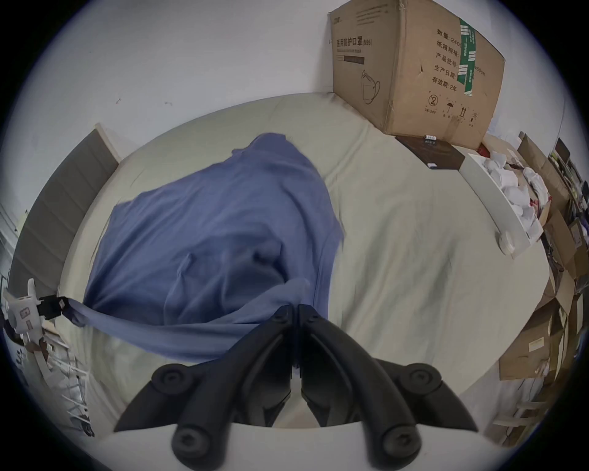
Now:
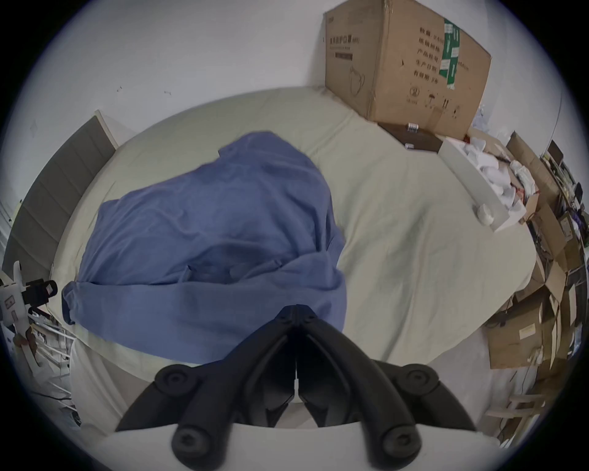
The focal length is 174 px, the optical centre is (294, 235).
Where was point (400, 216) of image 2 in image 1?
[429, 257]
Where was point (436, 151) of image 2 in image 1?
[458, 168]
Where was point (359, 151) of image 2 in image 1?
[382, 175]
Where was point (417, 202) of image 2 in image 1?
[445, 237]
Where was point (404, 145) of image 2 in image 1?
[426, 165]
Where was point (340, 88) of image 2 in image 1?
[351, 95]
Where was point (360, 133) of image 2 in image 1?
[380, 151]
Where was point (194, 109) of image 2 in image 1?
[197, 121]
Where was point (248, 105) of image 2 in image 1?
[254, 117]
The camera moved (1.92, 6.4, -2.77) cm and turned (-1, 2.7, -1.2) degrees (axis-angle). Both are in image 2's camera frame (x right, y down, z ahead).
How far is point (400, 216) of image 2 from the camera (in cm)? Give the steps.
In image 1: (429, 257)
Lens distortion: too large to triangulate
Depth ≈ 24.3 cm
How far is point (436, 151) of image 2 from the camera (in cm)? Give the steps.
In image 1: (458, 168)
Lens distortion: too large to triangulate
Depth ≈ 35.9 cm
